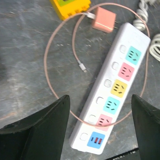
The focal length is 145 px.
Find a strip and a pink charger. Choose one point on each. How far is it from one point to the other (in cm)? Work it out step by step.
Strip: at (99, 98), depth ≈ 31.1 cm
Pink charger: at (103, 19), depth ≈ 30.2 cm
Difference in the image plane ≈ 16.7 cm
Depth difference = 31.1 - 30.2 = 0.9 cm
Straight-line distance = √(difference in the image plane² + depth difference²) = √(16.7² + 0.9²) = 16.7 cm
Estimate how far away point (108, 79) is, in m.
0.316
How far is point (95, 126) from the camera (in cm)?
31.3
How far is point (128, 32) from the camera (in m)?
0.323
